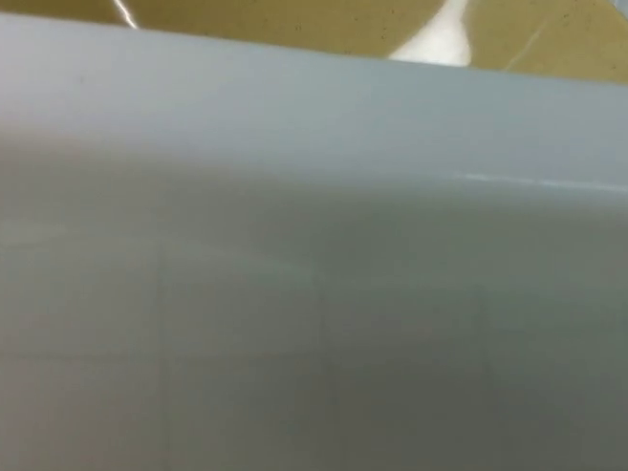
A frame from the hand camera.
Query: Would you say point 381,207 is behind point 29,319, depth-wise, from the camera's view? True or false?
Result: False
Query: Give me the depth of point 283,96. I need it in meters.
Result: 0.120
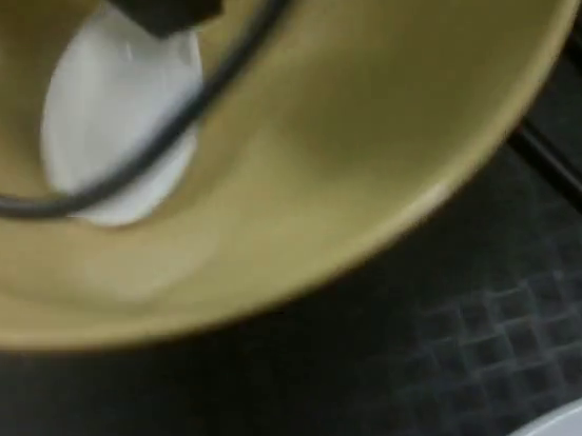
Query: Give me the depth of the tray @ 489,317. I need it in meters.
Result: 0.269
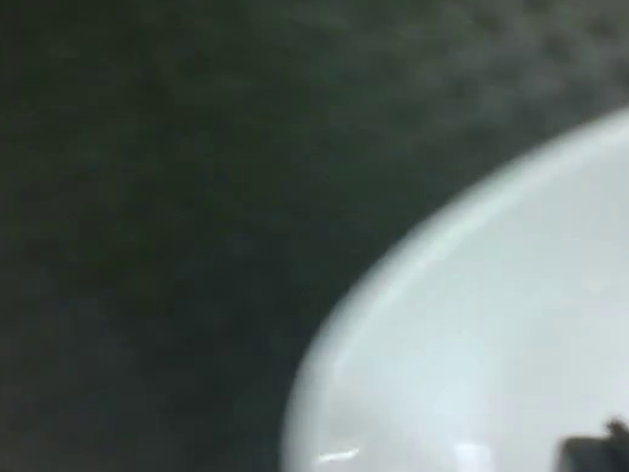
Query: Give me the depth of point 290,343. I need it in meters.
Result: 0.222
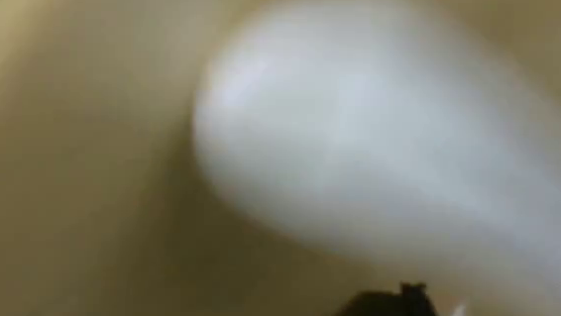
Query: Give me the depth of point 522,288. I need it in meters.
Result: 0.136
